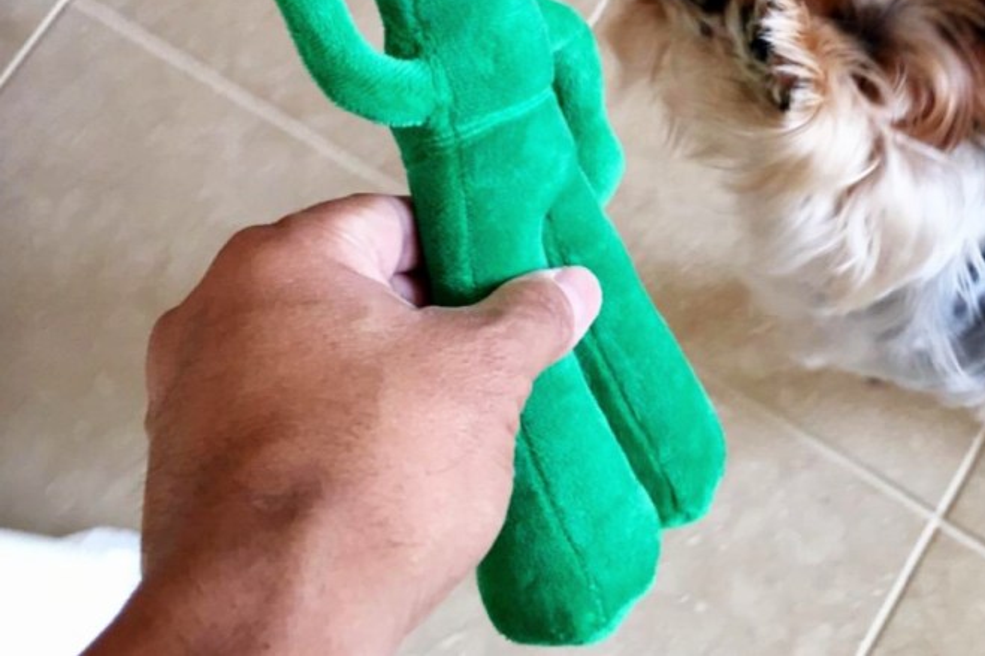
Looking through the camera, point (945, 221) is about 25 inches away.
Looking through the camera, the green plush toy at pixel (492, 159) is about 22 inches away.
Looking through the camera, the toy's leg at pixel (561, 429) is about 22 inches away.
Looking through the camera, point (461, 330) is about 21 inches away.
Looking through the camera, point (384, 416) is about 20 inches away.
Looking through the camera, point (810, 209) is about 25 inches away.
